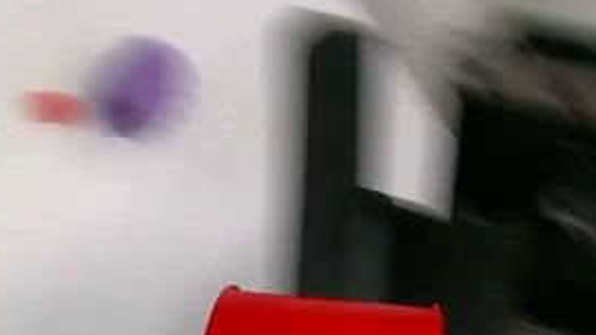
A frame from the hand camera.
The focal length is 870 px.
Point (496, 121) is thirty-two centimetres above the table.
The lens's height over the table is forty-two centimetres.
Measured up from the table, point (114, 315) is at zero centimetres.
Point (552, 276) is thirty-one centimetres above the table.
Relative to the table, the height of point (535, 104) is thirty-three centimetres.
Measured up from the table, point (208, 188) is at zero centimetres.
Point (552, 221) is thirty-two centimetres above the table.
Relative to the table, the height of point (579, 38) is thirty-five centimetres.
